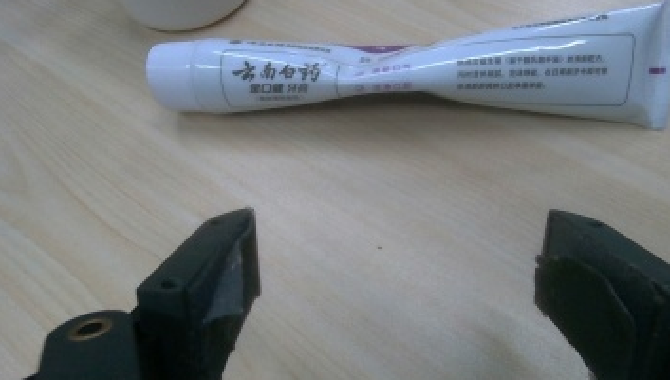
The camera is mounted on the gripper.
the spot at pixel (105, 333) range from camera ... 2.5 inches
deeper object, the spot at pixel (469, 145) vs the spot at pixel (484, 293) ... the spot at pixel (469, 145)
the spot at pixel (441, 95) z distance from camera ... 6.0 inches
